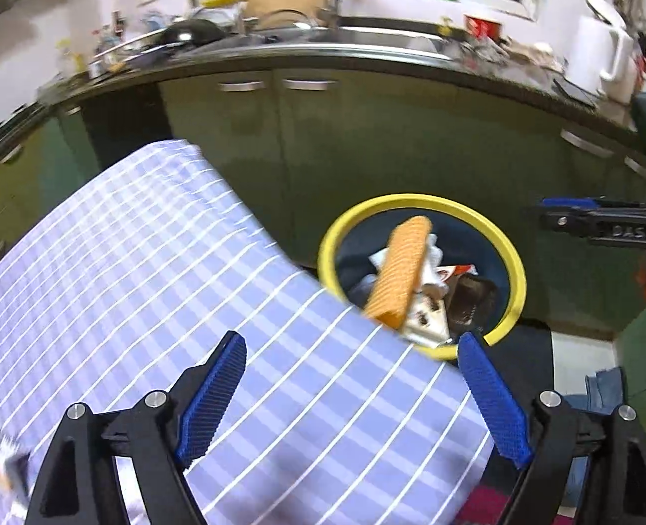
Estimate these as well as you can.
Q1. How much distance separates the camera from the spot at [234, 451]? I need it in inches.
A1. 6.6 in

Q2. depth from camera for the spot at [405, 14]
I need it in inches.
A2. 31.1 in

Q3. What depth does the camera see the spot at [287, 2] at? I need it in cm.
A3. 84.0 cm

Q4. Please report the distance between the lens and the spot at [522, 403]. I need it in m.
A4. 0.064 m

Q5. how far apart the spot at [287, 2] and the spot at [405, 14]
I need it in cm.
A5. 44.0 cm

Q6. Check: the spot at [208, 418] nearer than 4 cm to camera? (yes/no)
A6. No

